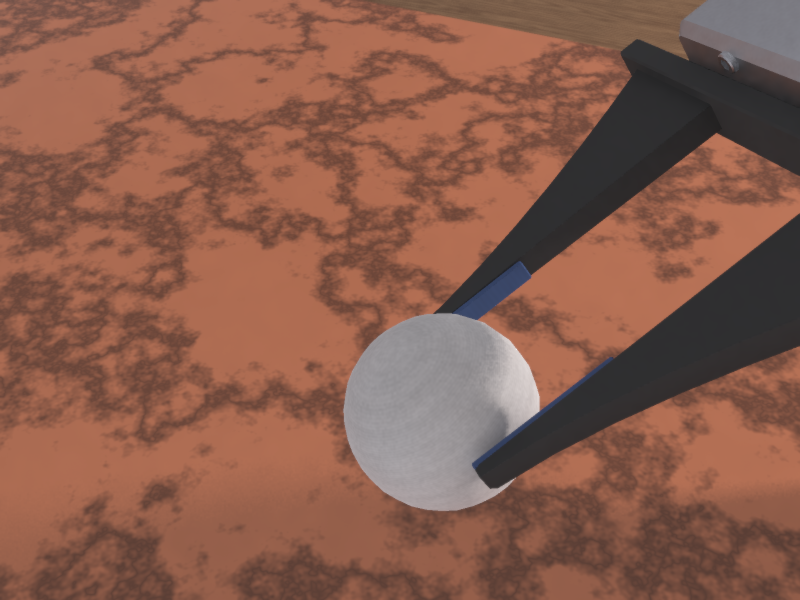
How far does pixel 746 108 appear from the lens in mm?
183

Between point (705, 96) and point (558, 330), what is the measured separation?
1.444ft

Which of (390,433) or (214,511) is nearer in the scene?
(390,433)

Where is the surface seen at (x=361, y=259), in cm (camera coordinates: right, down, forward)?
(-2.9, -3.1, 69.5)

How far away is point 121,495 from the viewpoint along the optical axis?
52.6 centimetres

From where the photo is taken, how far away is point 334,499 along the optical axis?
0.52 m

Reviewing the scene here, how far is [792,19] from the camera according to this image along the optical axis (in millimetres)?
178

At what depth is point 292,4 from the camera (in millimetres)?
1081

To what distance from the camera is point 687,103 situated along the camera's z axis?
7.92 inches

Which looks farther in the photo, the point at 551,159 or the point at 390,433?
the point at 551,159

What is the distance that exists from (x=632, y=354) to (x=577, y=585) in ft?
1.14

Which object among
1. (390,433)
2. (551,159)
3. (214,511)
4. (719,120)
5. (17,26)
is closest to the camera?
(390,433)

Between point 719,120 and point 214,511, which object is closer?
point 719,120

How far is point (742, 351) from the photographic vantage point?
15.2cm

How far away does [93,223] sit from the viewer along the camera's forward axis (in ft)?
2.42

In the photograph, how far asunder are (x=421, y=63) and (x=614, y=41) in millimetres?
1707

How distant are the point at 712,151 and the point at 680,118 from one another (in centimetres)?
65.2

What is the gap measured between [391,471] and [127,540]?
37.6 cm

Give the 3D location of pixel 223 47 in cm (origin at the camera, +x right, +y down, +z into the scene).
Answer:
(-19.2, -27.5, 99.2)

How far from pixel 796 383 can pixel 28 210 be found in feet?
1.97

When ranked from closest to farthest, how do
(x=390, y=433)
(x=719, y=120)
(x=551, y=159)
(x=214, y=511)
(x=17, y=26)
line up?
(x=390, y=433), (x=719, y=120), (x=214, y=511), (x=551, y=159), (x=17, y=26)

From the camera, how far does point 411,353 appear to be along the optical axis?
0.563 feet

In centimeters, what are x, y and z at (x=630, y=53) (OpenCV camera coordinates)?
(5.6, -6.0, 22.2)
